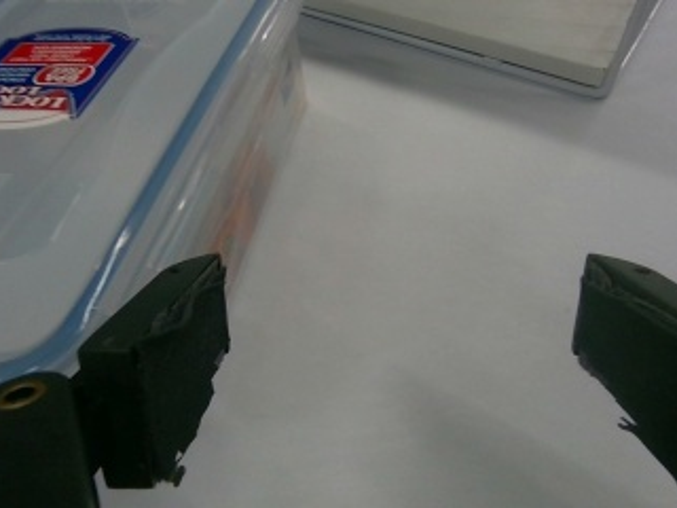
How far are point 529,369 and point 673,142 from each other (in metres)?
0.136

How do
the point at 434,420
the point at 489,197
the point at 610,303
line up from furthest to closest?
1. the point at 489,197
2. the point at 434,420
3. the point at 610,303

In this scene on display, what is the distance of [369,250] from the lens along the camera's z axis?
184mm

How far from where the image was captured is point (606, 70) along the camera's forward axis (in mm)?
211

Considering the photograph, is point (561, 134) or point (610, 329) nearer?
point (610, 329)

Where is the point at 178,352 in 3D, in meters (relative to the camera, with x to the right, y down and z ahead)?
(-0.026, 0.016, 0.075)

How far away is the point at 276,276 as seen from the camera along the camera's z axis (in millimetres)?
181

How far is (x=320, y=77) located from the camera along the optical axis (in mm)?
252

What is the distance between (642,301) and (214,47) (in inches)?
5.76

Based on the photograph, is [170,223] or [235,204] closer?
[170,223]

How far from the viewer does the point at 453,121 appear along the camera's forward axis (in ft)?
0.726

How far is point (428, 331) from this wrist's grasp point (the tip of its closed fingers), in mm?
58

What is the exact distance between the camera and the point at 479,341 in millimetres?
159

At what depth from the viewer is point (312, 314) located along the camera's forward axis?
171 millimetres

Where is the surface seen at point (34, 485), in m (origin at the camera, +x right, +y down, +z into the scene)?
(-0.031, 0.024, 0.049)

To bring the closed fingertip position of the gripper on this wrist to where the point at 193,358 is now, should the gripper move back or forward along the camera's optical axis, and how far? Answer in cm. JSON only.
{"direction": "back", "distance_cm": 3.1}

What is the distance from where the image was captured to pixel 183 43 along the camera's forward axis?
0.522ft

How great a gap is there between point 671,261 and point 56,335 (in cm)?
20.0

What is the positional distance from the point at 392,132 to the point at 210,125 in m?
0.105

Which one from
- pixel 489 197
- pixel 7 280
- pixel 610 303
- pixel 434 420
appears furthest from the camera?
pixel 489 197

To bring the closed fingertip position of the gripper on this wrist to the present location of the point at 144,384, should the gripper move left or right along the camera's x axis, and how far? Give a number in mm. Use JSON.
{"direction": "left", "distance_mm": 42}

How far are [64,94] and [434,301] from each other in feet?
0.461

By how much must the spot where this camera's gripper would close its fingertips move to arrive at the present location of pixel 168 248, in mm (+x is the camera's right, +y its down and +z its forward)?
(-61, -8, 17)

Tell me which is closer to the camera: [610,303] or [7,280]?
[610,303]

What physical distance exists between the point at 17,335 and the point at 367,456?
0.099 m

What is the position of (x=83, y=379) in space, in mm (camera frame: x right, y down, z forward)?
(-36, 18, 66)

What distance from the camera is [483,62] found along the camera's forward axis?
0.238 meters
